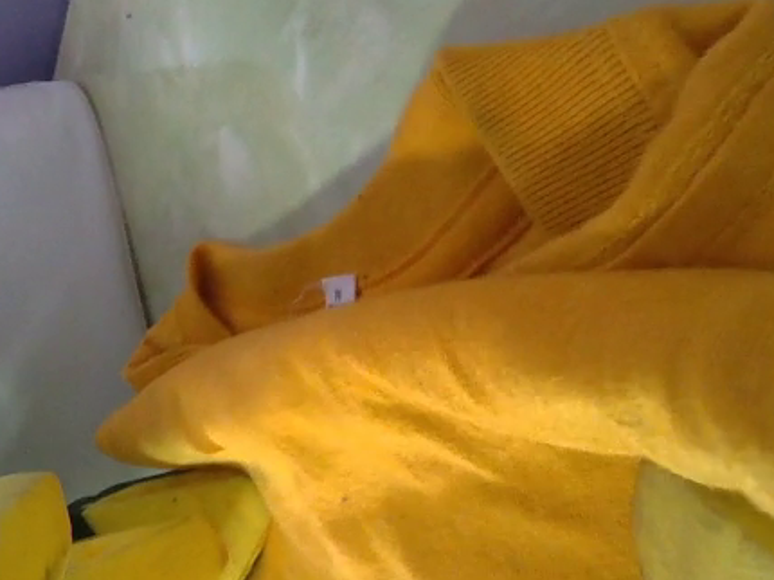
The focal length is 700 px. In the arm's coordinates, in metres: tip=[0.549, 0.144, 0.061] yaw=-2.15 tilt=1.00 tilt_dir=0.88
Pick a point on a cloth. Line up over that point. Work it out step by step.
Cloth: at (443, 438)
Spot straight below the gripper: (496, 430)
Gap right in the picture ≈ -0.010 m
Gap up in the picture ≈ -0.008 m
Picture right, in the arm's axes = (cos(yaw), sin(yaw)) = (cos(-2.15), sin(-2.15)) = (-0.547, -0.837)
Picture up, in the arm's axes = (-sin(yaw), cos(yaw)) = (0.837, -0.547)
Move = gap right · picture right + gap up · picture up = -0.010 · (-0.547, -0.837) + (-0.008) · (0.837, -0.547) = (-0.001, 0.013) m
New position = tip + move = (0.549, 0.144) + (-0.001, 0.013) = (0.548, 0.157) m
Distance to move = √((-0.001)² + 0.013²) = 0.013 m
Lined up already (within 0.02 m)? 0.013 < 0.02, so yes
